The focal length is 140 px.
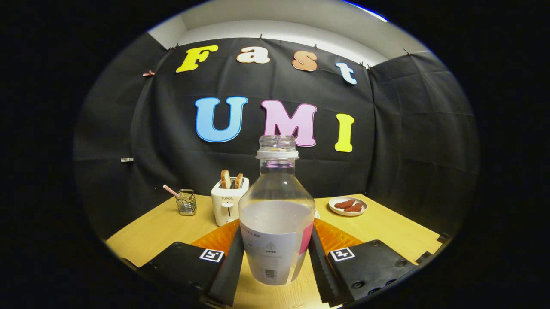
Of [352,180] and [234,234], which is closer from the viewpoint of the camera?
[234,234]

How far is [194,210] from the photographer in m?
0.492

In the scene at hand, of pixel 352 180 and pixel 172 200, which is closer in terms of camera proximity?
pixel 172 200

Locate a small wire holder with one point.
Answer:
(186, 202)

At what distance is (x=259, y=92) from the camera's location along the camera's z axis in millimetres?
759

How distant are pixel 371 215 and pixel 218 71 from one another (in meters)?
1.292

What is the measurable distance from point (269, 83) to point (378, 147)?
1.068 metres

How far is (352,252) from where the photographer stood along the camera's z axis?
2.37 inches

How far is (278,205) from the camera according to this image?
89 mm

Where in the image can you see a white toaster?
(227, 204)

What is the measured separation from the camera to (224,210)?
0.403 metres

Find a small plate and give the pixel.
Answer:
[348,205]

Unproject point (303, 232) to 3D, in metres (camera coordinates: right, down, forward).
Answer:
(0.017, 0.061, 0.090)

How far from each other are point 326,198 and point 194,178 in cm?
78.0

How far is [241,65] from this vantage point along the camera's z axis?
0.717m

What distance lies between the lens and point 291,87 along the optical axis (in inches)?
31.90

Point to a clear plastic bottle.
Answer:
(277, 215)

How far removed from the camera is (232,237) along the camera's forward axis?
0.094 meters

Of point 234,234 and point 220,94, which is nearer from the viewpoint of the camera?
point 234,234

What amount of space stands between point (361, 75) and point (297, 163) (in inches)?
50.22

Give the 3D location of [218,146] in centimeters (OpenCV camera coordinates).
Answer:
(-33.7, -8.8, 71.9)

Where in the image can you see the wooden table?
(387, 231)
